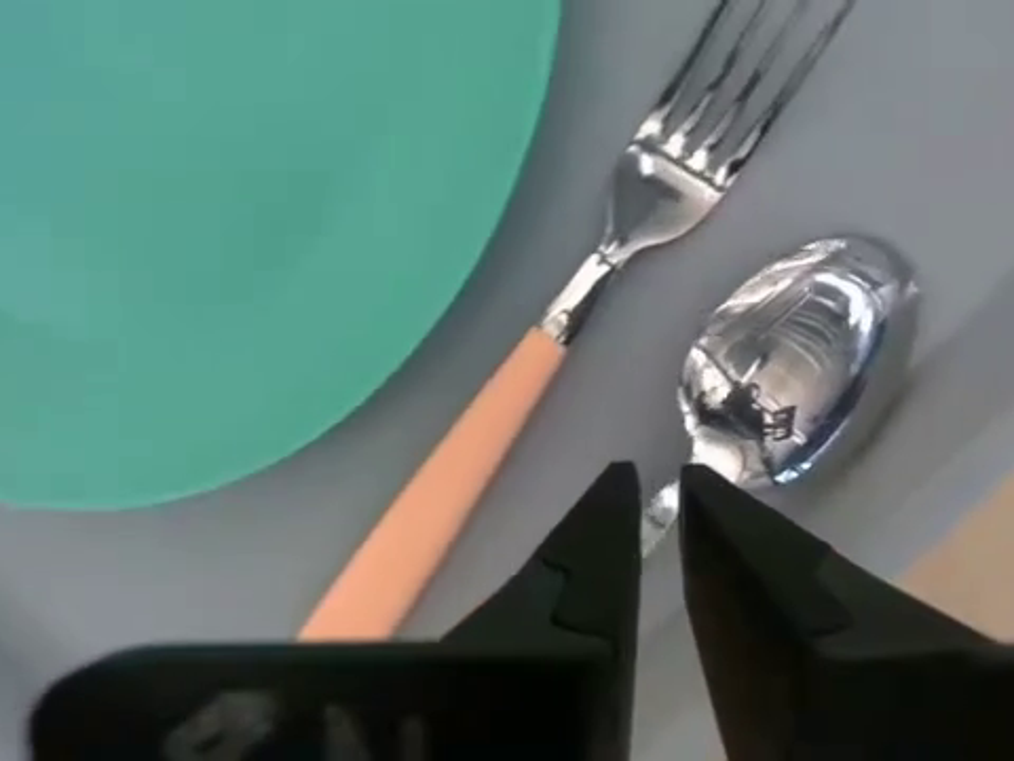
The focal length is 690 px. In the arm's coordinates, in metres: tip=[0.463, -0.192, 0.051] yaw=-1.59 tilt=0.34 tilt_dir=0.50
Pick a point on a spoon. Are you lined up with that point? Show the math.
Spoon: at (793, 381)
Going straight down, the gripper lands at: (676, 443)
Offset right in the picture ≈ 0.027 m
Offset up in the picture ≈ 0.016 m
Picture right, in the arm's axes = (cos(yaw), sin(yaw)) = (cos(-1.59), sin(-1.59)) = (-0.019, -1.000)
Picture up, in the arm's axes = (-sin(yaw), cos(yaw)) = (1.000, -0.019)
Move = offset right · picture right + offset up · picture up = 0.027 · (-0.019, -1.000) + 0.016 · (1.000, -0.019) = (0.015, -0.027) m
Goal = tip + move = (0.463, -0.192) + (0.015, -0.027) = (0.478, -0.219) m
Distance to move = √(0.015² + (-0.027)²) = 0.031 m
Lined up (within 0.02 m)? 0.031 ≥ 0.02, so no
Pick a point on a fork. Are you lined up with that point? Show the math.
Fork: at (548, 337)
Going straight down, the gripper lands at: (676, 443)
Offset right in the picture ≈ -0.028 m
Offset up in the picture ≈ 0.025 m
Picture right, in the arm's axes = (cos(yaw), sin(yaw)) = (cos(-1.59), sin(-1.59)) = (-0.019, -1.000)
Picture up, in the arm's axes = (-sin(yaw), cos(yaw)) = (1.000, -0.019)
Move = offset right · picture right + offset up · picture up = -0.028 · (-0.019, -1.000) + 0.025 · (1.000, -0.019) = (0.026, 0.028) m
Goal = tip + move = (0.463, -0.192) + (0.026, 0.028) = (0.489, -0.164) m
Distance to move = √(0.026² + 0.028²) = 0.038 m
Lined up (within 0.02 m)? 0.038 ≥ 0.02, so no
